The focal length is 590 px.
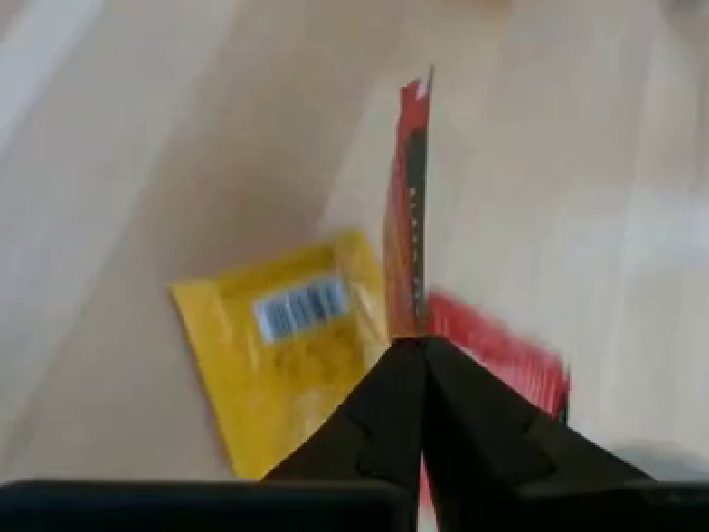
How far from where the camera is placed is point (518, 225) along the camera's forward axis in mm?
225

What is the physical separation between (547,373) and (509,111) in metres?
0.105

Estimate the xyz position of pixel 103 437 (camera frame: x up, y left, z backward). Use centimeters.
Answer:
(-4.0, 5.8, -13.8)

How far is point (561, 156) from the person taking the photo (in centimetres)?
24.6

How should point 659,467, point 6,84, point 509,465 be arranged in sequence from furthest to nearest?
point 659,467 → point 6,84 → point 509,465

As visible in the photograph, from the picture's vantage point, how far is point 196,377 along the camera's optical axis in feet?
0.497

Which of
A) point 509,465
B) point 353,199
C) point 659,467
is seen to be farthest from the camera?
point 659,467

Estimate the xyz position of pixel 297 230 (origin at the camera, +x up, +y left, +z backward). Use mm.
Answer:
(10, 17, -175)

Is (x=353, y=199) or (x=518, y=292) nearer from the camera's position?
(x=353, y=199)

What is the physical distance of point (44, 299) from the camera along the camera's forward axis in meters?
0.138

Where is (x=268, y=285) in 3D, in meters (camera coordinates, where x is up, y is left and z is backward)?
(-0.005, 0.024, -0.163)

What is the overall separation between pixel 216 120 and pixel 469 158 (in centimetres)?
9.6

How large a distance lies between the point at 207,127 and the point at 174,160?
0.047 feet

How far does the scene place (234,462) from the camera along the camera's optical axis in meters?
0.150

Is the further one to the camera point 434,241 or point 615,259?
point 615,259

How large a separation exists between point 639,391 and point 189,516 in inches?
9.79

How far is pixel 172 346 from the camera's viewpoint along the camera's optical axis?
15.0cm

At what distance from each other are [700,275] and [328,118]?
21.0cm

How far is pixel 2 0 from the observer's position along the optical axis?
0.478 ft

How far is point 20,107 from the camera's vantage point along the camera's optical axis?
0.143m

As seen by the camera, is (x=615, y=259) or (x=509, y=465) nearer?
(x=509, y=465)

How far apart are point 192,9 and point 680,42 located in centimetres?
27.6

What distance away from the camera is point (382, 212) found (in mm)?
192
